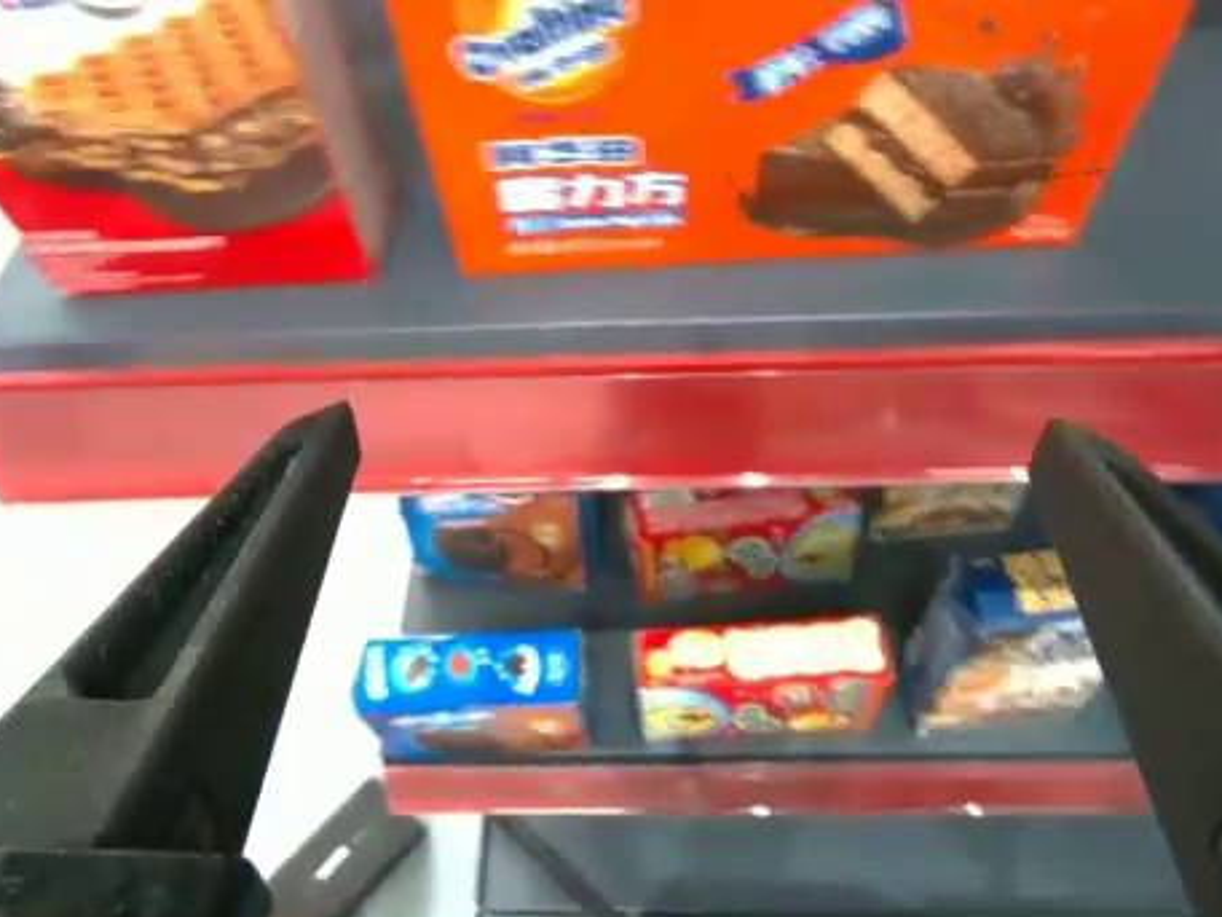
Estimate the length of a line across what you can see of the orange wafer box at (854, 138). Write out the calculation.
Actual size ≈ 17.2 cm
Edge pixels: (422, 138), (1124, 138)
Size in the image = 1124 - 422 = 702 px
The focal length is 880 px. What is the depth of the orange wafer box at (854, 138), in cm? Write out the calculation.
Distance = focal length · actual size / size in the image = 880 · 17.2 / 702 = 21.6 cm
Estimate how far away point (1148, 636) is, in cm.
9.9
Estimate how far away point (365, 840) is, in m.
0.98
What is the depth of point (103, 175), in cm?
22.3
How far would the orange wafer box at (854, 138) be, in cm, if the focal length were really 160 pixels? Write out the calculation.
Distance = focal length · actual size / size in the image = 160 · 17.2 / 702 = 3.9 cm
